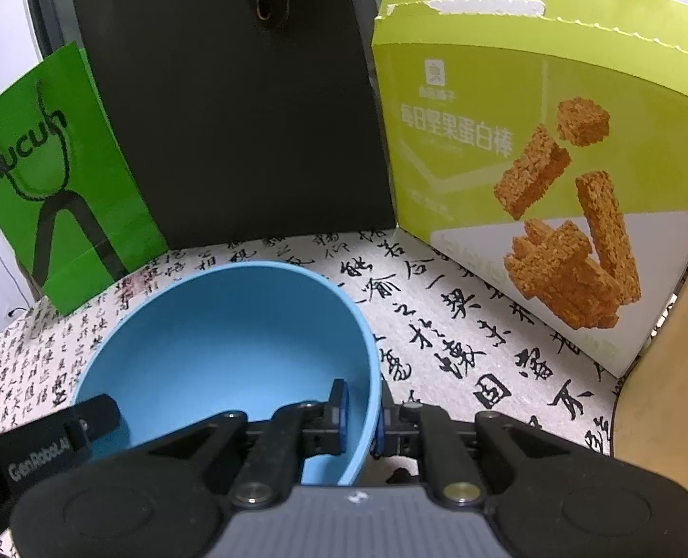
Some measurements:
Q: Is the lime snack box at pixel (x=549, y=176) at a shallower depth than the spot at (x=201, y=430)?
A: Nope
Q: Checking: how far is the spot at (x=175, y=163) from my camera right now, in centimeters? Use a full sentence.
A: The camera is separated from the spot at (x=175, y=163) by 29.9 centimeters.
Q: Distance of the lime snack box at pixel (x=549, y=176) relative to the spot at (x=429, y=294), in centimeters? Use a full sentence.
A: The real-world distance between the spot at (x=429, y=294) and the lime snack box at pixel (x=549, y=176) is approximately 12.0 centimeters.
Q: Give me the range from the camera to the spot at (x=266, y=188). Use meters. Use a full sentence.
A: The camera is separated from the spot at (x=266, y=188) by 0.303 meters.
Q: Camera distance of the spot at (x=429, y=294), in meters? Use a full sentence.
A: From the lens, the spot at (x=429, y=294) is about 0.241 meters away.
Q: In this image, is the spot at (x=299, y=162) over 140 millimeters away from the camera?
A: Yep
